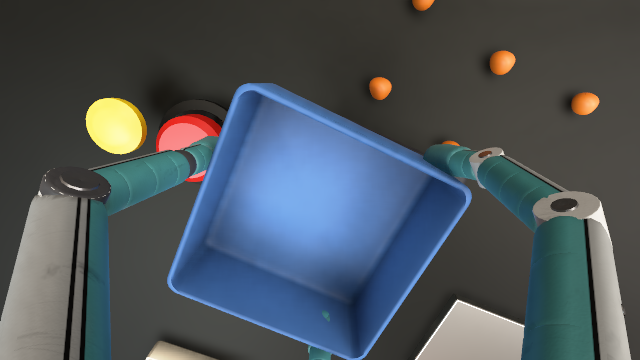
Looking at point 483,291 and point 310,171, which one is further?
point 483,291

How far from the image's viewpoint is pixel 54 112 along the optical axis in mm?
333

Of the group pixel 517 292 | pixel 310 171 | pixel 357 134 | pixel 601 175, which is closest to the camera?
pixel 357 134

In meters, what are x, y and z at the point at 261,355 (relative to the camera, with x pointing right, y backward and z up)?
(-0.085, -0.437, -0.255)

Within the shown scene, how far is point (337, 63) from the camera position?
0.312m

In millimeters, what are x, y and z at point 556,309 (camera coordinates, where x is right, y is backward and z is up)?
(43, -55, -24)

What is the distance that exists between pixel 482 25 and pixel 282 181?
0.264 m

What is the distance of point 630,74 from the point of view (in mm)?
310

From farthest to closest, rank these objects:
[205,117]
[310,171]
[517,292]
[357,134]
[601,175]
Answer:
[517,292], [601,175], [205,117], [310,171], [357,134]

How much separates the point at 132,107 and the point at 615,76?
0.481m

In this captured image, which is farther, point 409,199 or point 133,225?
point 133,225

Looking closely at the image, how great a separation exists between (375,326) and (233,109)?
140 mm

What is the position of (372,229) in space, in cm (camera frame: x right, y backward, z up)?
(3.5, -20.0, -3.3)

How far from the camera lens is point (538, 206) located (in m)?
0.082

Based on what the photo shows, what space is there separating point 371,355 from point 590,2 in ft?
1.591

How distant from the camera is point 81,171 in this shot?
81 millimetres

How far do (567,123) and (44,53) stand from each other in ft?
1.841

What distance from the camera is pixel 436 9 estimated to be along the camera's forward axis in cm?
29.5

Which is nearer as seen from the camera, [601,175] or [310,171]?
[310,171]

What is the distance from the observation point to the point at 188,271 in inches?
6.98

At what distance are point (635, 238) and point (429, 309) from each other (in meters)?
0.262

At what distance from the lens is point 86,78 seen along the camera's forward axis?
1.055 feet

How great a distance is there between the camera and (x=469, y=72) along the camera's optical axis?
312mm
